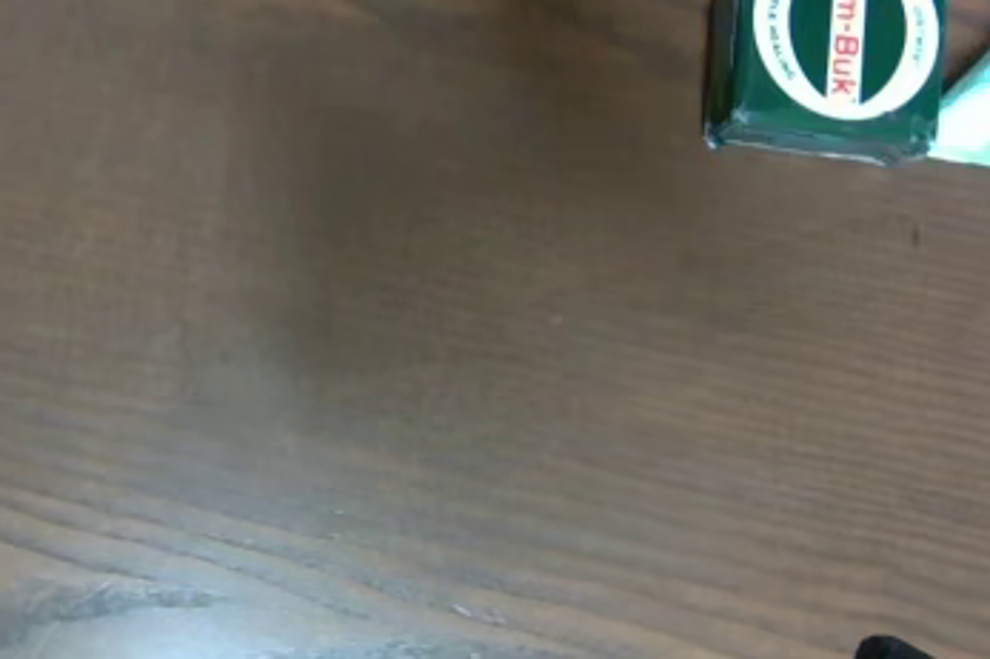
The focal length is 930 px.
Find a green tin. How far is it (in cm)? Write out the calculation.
Location: (825, 49)
Opposite edges: (715, 26), (942, 46)
Apparent size = sqrt((942 - 715)**2 + (46 - 26)**2) = 228 px
Actual size ~ 6.4 cm
Depth = focal length * actual size / apparent size = 930 * 6.4 / 228 = 26.1 cm
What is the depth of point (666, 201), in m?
0.287
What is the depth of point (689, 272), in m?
0.286
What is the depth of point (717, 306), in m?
0.285
